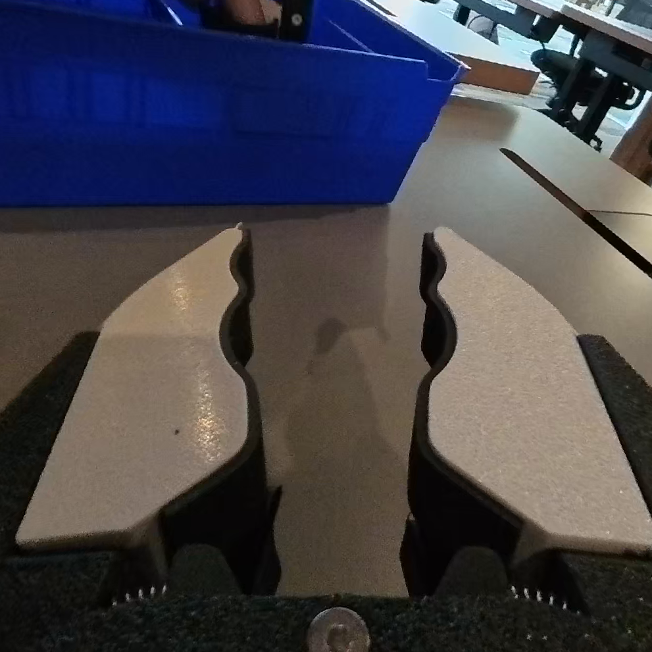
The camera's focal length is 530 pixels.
Q1. Which is the far one, pixel (625,383) or pixel (612,55)?
A1. Pixel (612,55).

Q2. At what distance from the camera does pixel (603,191) appear?
A2. Pixel (603,191) sits about 510 mm away.

Q3. checking depth order, pixel (591,123) or pixel (292,141) nearer the camera?
A3. Pixel (292,141).

Q4. Depth of pixel (620,120) from the viewer?
A4. The depth is 4015 mm.

Q5. Give me the direct distance from pixel (591,123) to pixel (292,141).
A5. It's about 2380 mm.

